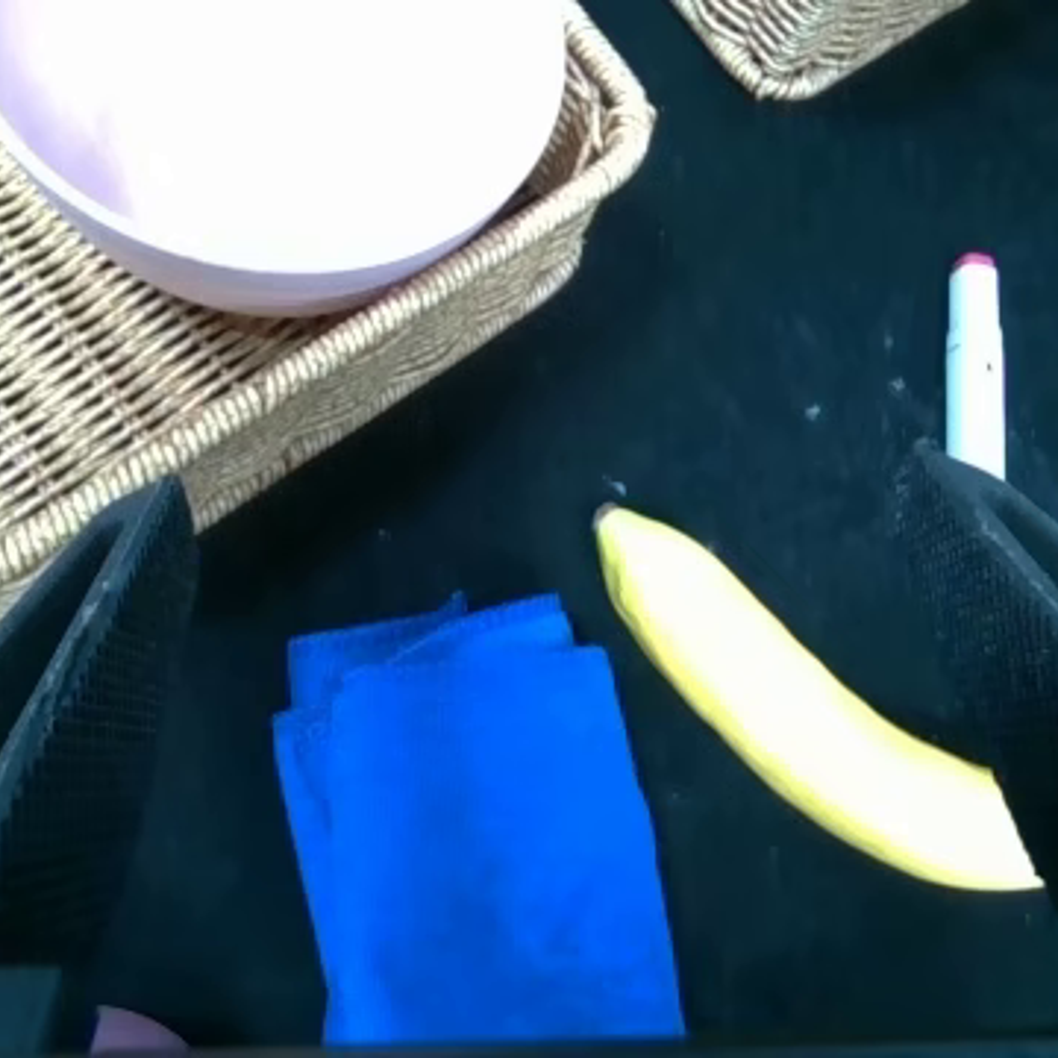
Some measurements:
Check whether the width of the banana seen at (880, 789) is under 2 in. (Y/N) Y
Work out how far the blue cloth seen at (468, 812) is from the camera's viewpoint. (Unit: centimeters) It's roughly 23.3 cm from the lens.
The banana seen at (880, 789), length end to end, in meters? Looks like 0.150 m.
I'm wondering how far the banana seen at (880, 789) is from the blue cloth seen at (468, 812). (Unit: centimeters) I get 11.9 cm.
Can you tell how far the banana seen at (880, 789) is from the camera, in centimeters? 26.4 cm.
